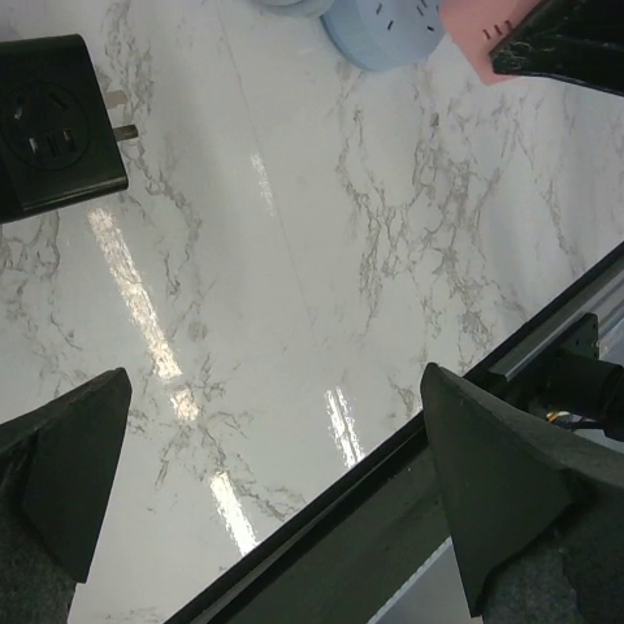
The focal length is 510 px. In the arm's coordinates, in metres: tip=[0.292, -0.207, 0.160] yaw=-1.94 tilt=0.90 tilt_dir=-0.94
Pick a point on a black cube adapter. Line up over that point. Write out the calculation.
Black cube adapter: at (13, 113)
Spot straight below the gripper: (118, 311)
Error right in the picture: about -0.052 m
Error up in the picture: about 0.085 m
Picture right, in the arm's axes = (cos(yaw), sin(yaw)) = (cos(-1.94), sin(-1.94)) = (-0.361, -0.933)
Picture up, in the arm's axes = (-sin(yaw), cos(yaw)) = (0.933, -0.361)
Move = error right * picture right + error up * picture up = -0.052 * (-0.361, -0.933) + 0.085 * (0.933, -0.361) = (0.098, 0.018) m
Target = tip + move = (0.292, -0.207) + (0.098, 0.018) = (0.390, -0.189) m
Distance to move = sqrt(0.098^2 + 0.018^2) = 0.100 m
Lined up already (within 0.02 m)? 0.100 >= 0.02, so no
